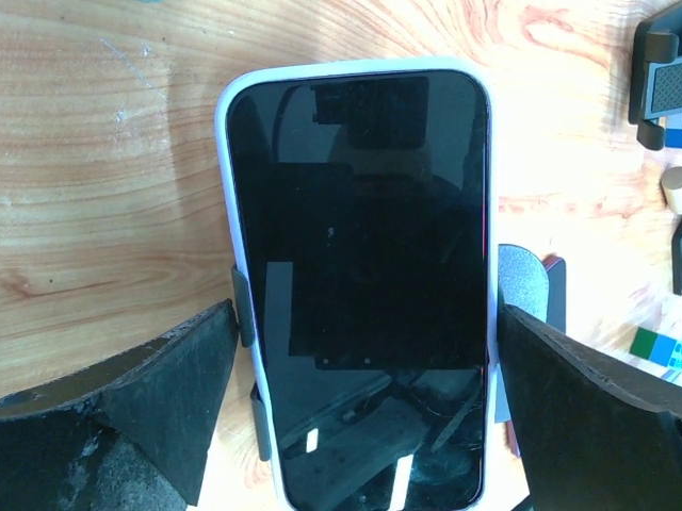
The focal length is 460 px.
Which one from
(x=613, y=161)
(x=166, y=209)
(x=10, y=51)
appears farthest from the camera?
(x=613, y=161)

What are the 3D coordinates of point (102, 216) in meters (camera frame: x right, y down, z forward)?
(-0.065, -0.011, 0.129)

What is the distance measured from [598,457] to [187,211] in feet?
0.406

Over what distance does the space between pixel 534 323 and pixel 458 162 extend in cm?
4.8

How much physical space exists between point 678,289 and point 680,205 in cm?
17.1

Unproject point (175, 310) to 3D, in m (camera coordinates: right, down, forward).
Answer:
(-0.052, 0.017, 0.149)

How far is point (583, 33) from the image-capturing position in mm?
256

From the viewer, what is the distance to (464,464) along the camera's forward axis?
5.64 inches

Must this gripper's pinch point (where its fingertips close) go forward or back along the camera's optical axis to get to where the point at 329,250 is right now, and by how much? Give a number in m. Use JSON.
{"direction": "back", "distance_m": 0.021}

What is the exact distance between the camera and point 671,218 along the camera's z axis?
0.457 meters

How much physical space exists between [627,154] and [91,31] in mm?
360

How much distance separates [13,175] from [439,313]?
0.374ft

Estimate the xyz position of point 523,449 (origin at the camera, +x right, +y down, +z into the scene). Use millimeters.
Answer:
(49, 53, 120)

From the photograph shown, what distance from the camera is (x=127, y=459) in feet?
0.270

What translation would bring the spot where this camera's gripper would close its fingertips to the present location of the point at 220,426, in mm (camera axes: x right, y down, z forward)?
(-53, 44, 22)

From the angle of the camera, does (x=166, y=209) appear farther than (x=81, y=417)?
Yes

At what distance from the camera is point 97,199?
0.418 ft

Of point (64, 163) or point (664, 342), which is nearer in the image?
point (64, 163)

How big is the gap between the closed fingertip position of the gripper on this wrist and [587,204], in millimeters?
245

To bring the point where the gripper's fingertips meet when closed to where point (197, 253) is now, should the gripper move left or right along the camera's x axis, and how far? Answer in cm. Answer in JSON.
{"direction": "left", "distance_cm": 5.3}

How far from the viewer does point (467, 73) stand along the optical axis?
0.114 m

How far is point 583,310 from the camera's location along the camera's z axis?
0.365 metres

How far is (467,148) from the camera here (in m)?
0.118

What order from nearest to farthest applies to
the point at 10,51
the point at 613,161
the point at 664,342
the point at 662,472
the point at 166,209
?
the point at 662,472
the point at 10,51
the point at 166,209
the point at 613,161
the point at 664,342

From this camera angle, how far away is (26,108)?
0.370 feet

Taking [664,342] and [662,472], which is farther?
[664,342]

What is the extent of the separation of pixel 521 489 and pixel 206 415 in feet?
1.176
